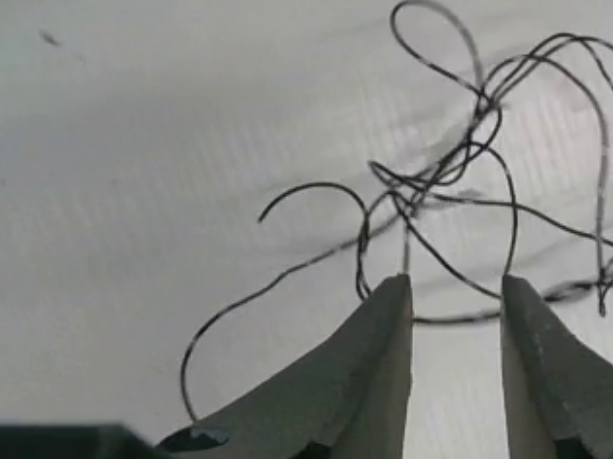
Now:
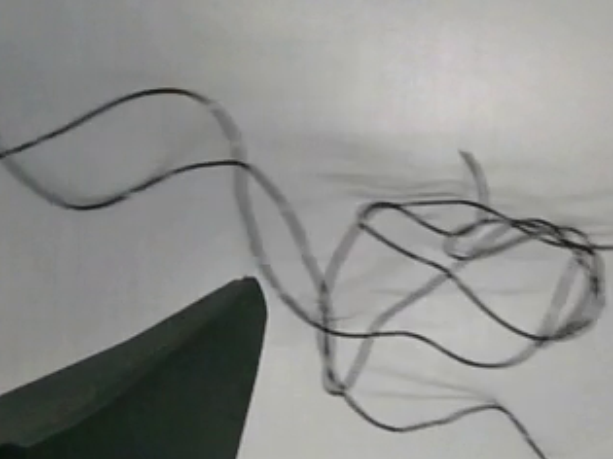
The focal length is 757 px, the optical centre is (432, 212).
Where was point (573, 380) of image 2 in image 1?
hidden
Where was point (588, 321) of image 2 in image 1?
hidden
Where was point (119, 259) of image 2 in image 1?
hidden
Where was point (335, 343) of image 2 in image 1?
hidden
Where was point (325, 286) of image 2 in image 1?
hidden
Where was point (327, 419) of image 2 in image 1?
out of view
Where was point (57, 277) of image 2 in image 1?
out of view
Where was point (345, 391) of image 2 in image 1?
out of view
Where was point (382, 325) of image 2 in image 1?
hidden
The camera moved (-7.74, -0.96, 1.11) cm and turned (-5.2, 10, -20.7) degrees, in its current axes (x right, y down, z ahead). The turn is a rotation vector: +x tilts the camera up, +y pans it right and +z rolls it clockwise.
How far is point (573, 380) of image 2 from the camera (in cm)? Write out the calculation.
In image 1: hidden, so can't triangulate
Depth by eye ≈ 29.6 cm
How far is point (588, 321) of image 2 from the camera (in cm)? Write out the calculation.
In image 1: hidden, so can't triangulate
Depth by eye ≈ 29.1 cm
